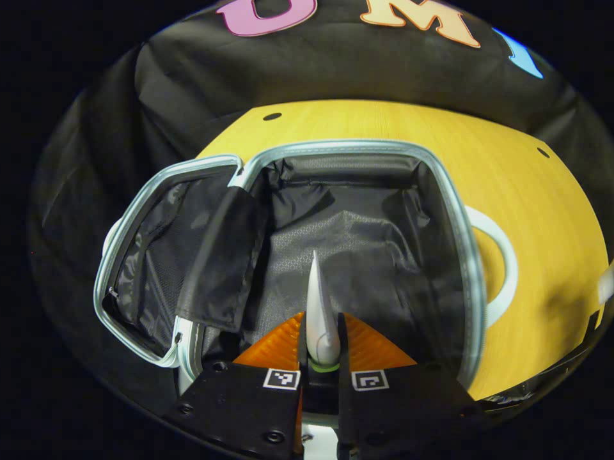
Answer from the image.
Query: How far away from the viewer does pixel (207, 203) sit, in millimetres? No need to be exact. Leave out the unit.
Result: 261
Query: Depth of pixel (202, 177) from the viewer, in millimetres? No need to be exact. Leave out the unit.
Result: 292
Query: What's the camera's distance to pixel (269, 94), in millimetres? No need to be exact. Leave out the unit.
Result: 515
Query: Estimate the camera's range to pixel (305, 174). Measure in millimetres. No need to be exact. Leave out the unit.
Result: 251
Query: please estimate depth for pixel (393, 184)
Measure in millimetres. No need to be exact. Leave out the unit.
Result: 233
